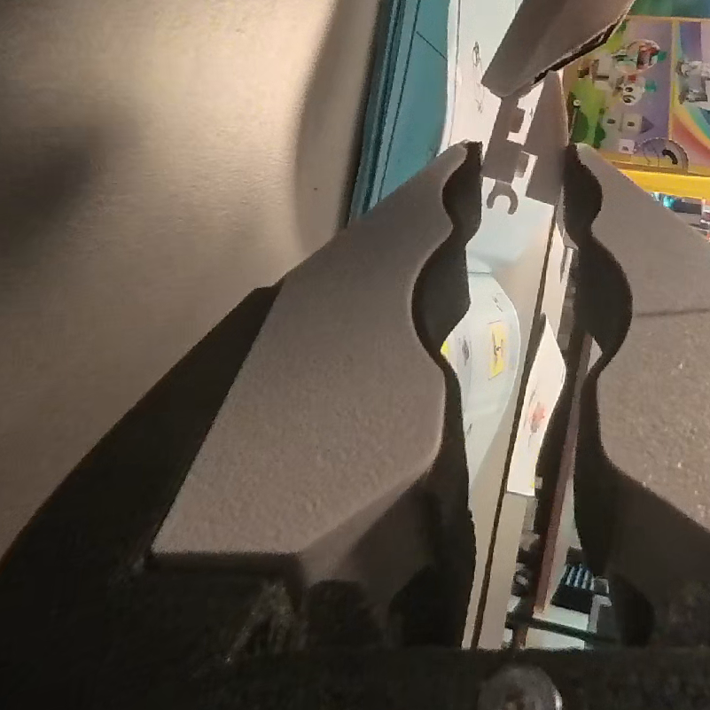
Of the spot at 430,86 and the spot at 185,331, the camera is closer to the spot at 185,331.
The spot at 25,685 sits 7 cm from the camera.
The segment joining the spot at 430,86 and the spot at 25,685 has a length of 16 cm.
The segment joining the spot at 327,166 and the spot at 185,331 has a length of 5 cm.
Seen from the camera, the spot at 327,166 lies at a depth of 17 cm.
